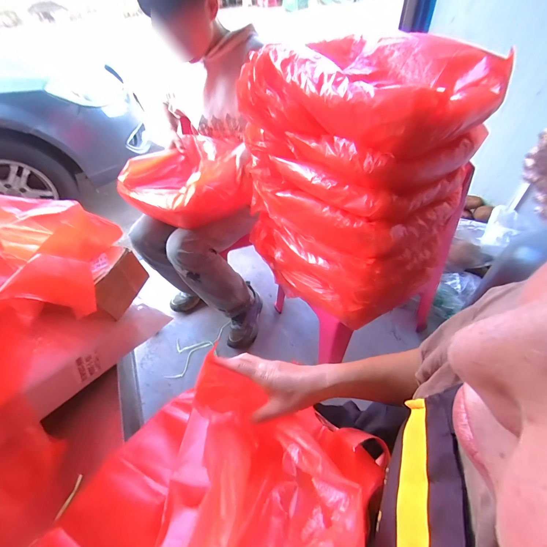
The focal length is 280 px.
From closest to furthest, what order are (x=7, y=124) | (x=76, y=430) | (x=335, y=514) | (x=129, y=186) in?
(x=335, y=514) → (x=76, y=430) → (x=129, y=186) → (x=7, y=124)

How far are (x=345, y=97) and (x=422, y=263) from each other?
1.399 feet

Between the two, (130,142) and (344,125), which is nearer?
(344,125)

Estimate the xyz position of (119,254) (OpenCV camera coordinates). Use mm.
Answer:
(-251, -31, 462)

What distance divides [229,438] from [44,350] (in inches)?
12.04

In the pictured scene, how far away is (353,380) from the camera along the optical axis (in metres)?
0.38

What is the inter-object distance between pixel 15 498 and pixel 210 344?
73.0cm

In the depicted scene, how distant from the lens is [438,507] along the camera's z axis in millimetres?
220

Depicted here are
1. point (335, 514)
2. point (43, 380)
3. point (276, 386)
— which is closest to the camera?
point (335, 514)

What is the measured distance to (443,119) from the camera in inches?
16.69

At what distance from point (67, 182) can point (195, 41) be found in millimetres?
1320

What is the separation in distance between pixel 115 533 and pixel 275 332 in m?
0.78

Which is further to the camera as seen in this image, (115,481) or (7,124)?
(7,124)

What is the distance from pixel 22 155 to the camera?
1453 millimetres

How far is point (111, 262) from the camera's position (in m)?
0.46

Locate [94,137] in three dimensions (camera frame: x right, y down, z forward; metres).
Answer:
(-1.022, -0.775, 1.617)

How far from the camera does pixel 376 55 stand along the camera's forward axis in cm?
59.0

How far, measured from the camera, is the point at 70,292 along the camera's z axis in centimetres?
39.5

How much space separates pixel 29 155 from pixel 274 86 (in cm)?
159.2

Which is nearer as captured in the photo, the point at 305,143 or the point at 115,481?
the point at 115,481

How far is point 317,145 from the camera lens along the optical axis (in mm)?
506

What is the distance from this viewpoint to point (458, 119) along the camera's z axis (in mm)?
439

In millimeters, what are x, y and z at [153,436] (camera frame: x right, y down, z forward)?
(-187, 254, 440)
